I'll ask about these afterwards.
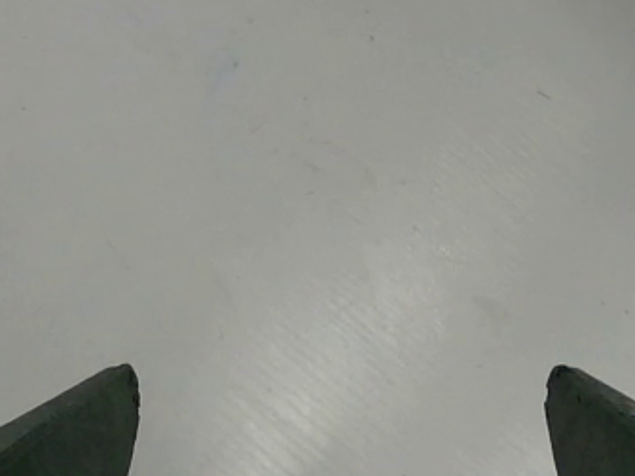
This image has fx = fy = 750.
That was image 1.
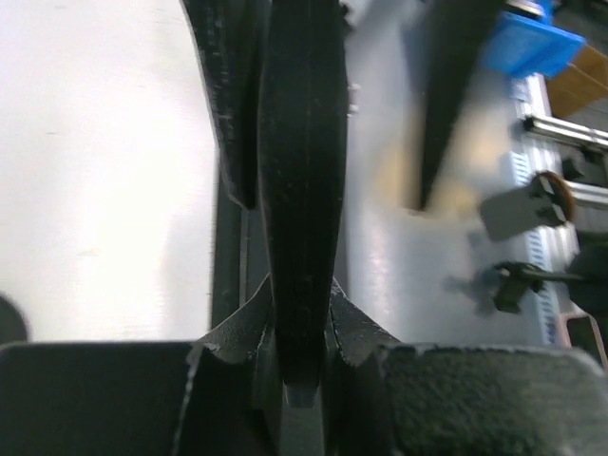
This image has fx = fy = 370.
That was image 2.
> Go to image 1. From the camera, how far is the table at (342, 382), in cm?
approximately 35.0 centimeters
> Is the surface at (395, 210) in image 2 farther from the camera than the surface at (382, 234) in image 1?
yes
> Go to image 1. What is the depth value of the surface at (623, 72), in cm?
approximately 43.6 centimeters
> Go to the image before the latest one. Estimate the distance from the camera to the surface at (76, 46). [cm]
approximately 38.4 centimeters
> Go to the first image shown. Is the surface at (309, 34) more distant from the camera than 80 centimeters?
no
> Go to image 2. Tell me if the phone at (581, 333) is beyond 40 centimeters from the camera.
yes
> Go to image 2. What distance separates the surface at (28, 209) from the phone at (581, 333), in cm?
approximately 75.0 centimeters
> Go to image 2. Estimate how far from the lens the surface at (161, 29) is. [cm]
approximately 45.3 centimeters
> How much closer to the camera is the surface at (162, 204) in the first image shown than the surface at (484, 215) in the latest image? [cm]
22.5 centimeters
